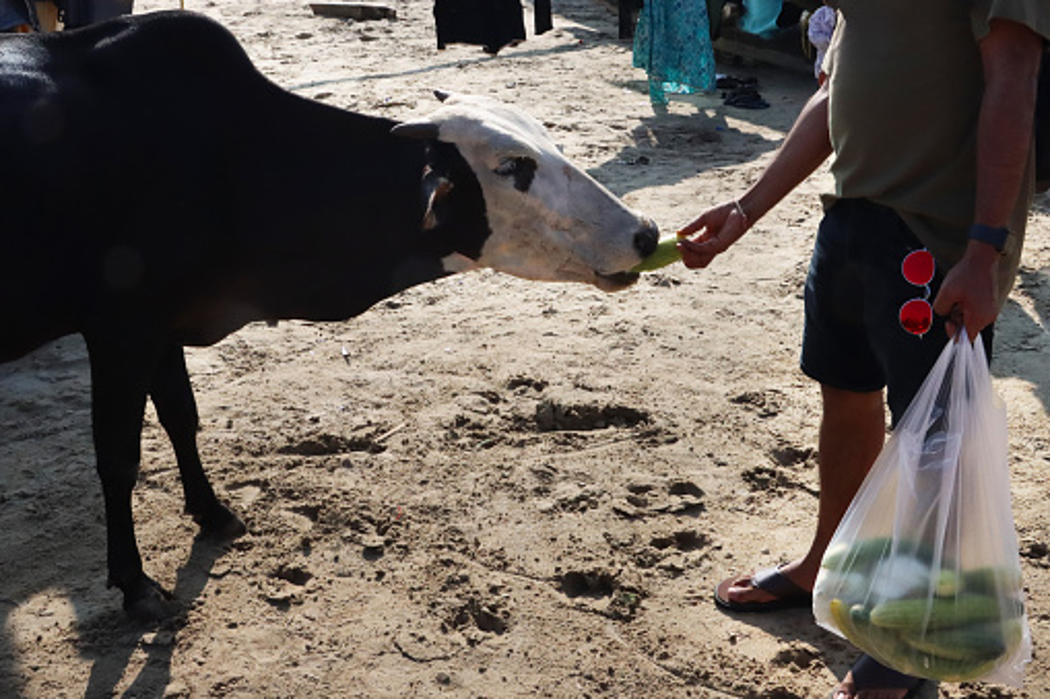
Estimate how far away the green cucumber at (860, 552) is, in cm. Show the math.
Edge pixels: (822, 561), (890, 550)
True span: about 14.2 cm
Apparent span = sqrt((890 - 822)^2 + (561 - 550)^2) = 69 px
Focal length: about 1160 px
Distance = focal length * true span / apparent span = 1160 * 14.2 / 69 = 238.7 cm
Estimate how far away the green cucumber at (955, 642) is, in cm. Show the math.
Edge pixels: (906, 643), (1023, 634)
True span: about 23.2 cm
Apparent span = sqrt((1023 - 906)^2 + (643 - 634)^2) = 117 px
Distance = focal length * true span / apparent span = 1160 * 23.2 / 117 = 230.0 cm
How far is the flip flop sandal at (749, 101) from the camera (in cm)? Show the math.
Edge pixels: (723, 102), (768, 102)
True span: about 33.1 cm
Apparent span = 768 - 723 = 45 px
Distance = focal length * true span / apparent span = 1160 * 33.1 / 45 = 853.2 cm
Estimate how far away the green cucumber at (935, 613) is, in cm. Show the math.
Edge pixels: (868, 618), (1001, 608)
True span: about 26.4 cm
Apparent span = sqrt((1001 - 868)^2 + (618 - 608)^2) = 133 px
Distance = focal length * true span / apparent span = 1160 * 26.4 / 133 = 230.3 cm
